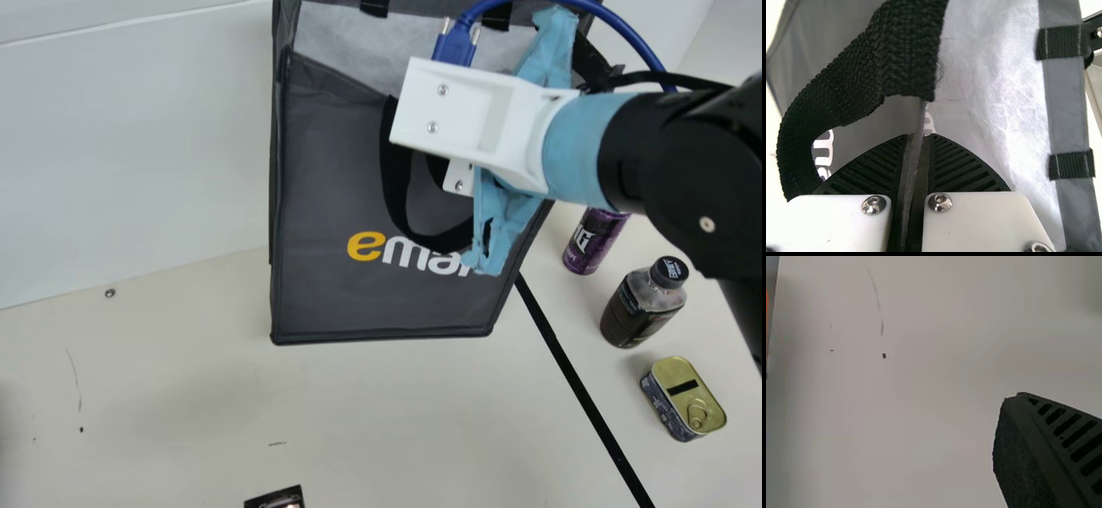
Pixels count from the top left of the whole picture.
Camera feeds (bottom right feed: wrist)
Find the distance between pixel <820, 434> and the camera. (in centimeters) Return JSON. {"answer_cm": 45.1}
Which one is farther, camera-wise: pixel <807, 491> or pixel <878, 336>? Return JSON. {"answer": "pixel <878, 336>"}
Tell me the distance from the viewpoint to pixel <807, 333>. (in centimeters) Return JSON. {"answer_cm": 49.7}
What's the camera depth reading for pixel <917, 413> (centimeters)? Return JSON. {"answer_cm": 47.7}
